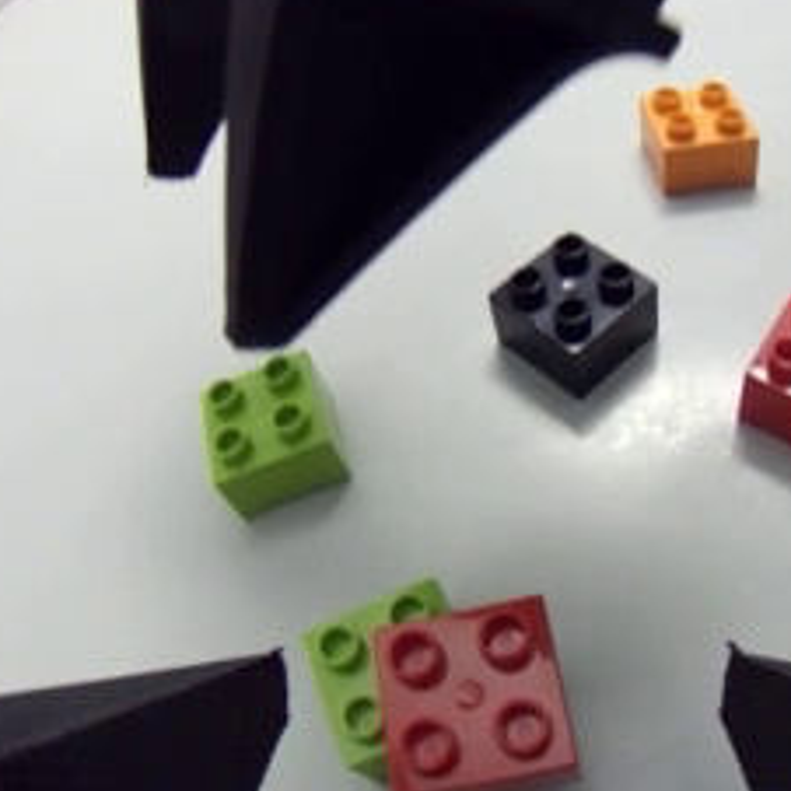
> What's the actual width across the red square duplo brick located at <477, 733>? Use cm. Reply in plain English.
To grasp the red square duplo brick located at <477, 733>, the gripper must open about 3.1 centimetres.
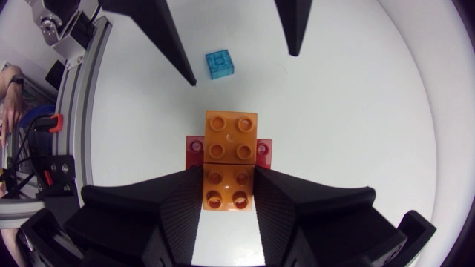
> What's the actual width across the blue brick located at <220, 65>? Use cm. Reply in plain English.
To grasp the blue brick located at <220, 65>, the gripper must open about 3.1 centimetres.
